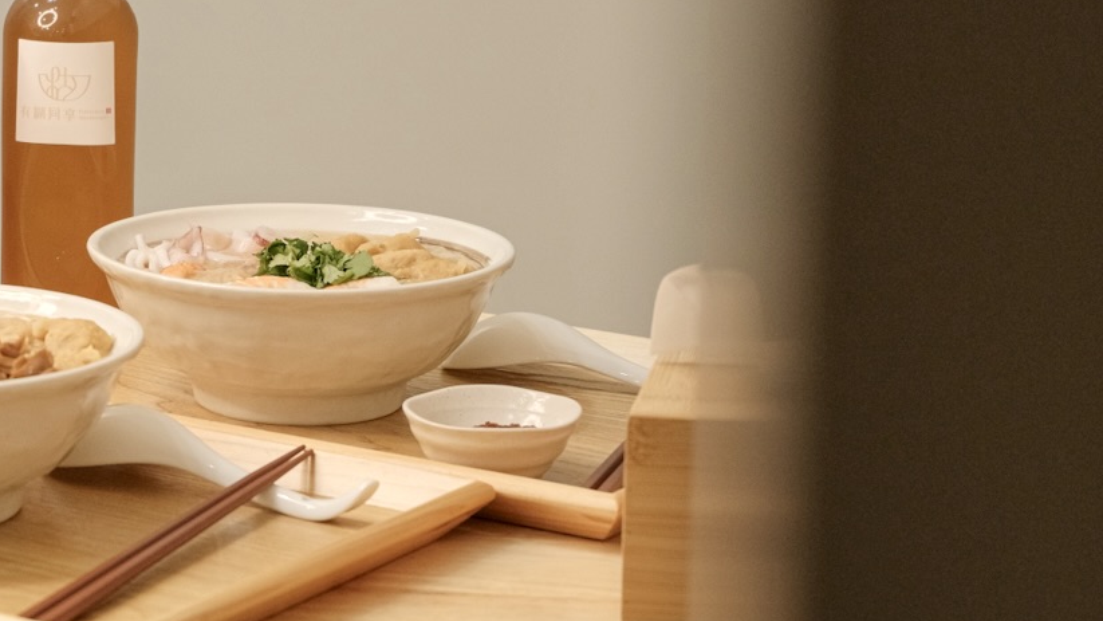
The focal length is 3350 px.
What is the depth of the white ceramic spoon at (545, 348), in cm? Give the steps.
Edge pixels: (451, 354), (648, 372)
Real span parallel to the image plane: about 9.3 cm
Apparent span = sqrt((648 - 451)^2 + (372 - 354)^2) = 198 px
Distance = focal length * real span / apparent span = 3350 * 9.3 / 198 = 157.3 cm
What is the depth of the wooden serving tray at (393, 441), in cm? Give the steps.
Edge pixels: (125, 368), (621, 441)
Real span parallel to the image plane: about 22.5 cm
Apparent span = sqrt((621 - 125)^2 + (441 - 368)^2) = 501 px
Distance = focal length * real span / apparent span = 3350 * 22.5 / 501 = 150.4 cm
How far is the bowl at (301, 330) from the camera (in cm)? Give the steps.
Edge pixels: (87, 253), (514, 253)
Real span parallel to the image plane: about 19.3 cm
Apparent span = 514 - 87 = 427 px
Distance = focal length * real span / apparent span = 3350 * 19.3 / 427 = 151.4 cm
